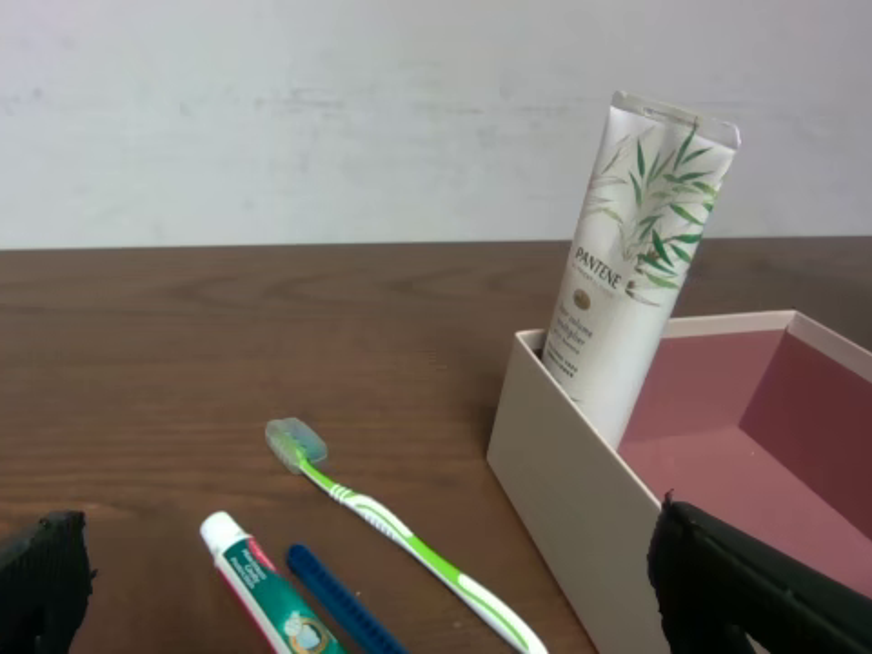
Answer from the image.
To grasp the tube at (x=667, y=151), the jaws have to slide right.
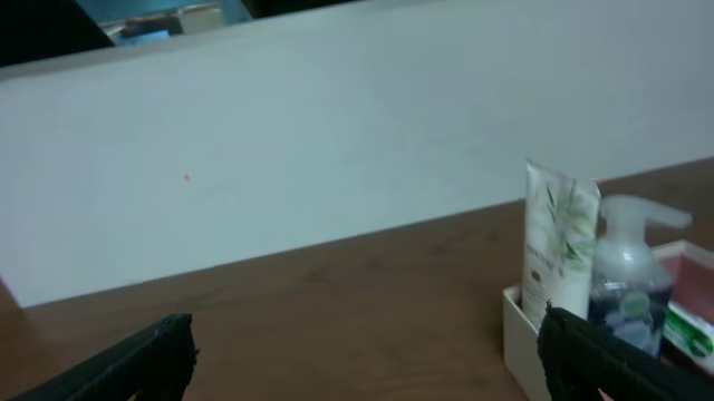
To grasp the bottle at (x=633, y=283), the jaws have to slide right.
